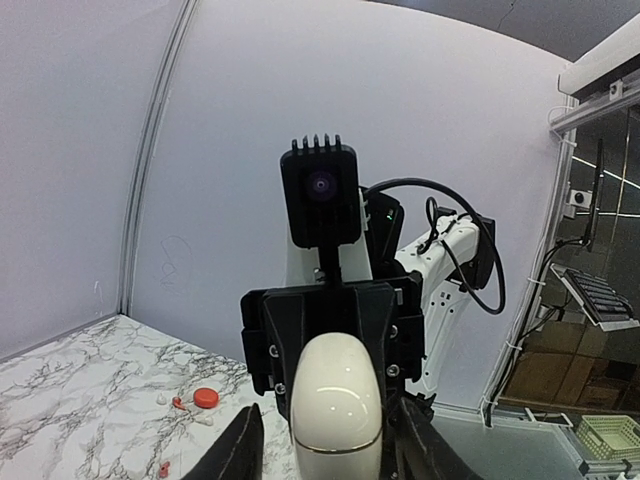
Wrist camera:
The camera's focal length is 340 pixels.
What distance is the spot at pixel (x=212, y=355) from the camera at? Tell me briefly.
Looks like 75.2 cm.
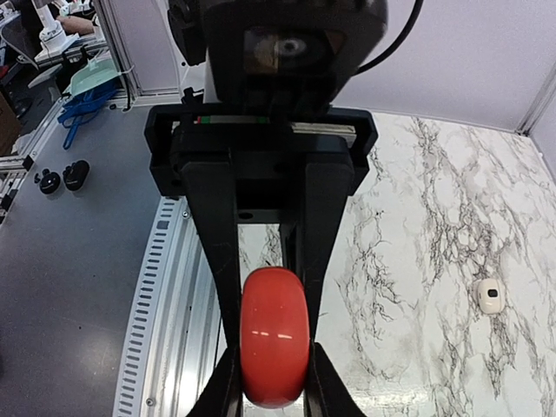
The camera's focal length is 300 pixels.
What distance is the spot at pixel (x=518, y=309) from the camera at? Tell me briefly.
Looks like 33.6 cm.
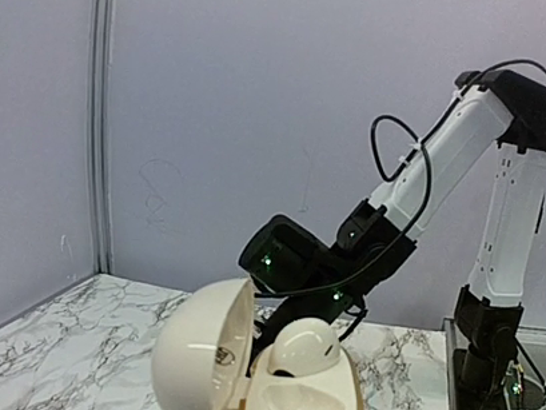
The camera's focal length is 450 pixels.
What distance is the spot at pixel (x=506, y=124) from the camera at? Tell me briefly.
Looks like 42.5 cm.
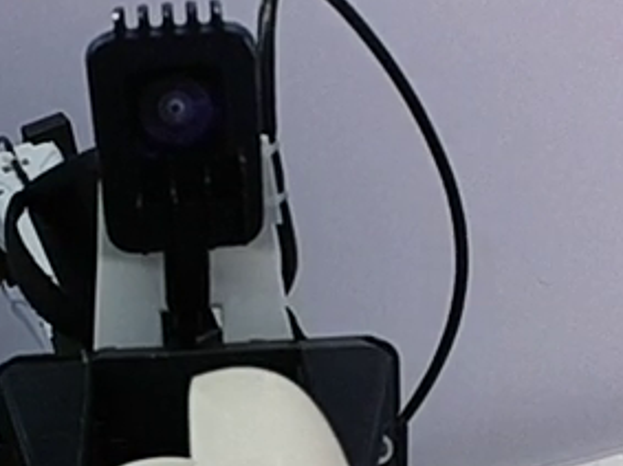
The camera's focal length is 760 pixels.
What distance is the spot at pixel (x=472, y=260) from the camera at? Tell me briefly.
Looks like 67.7 cm.
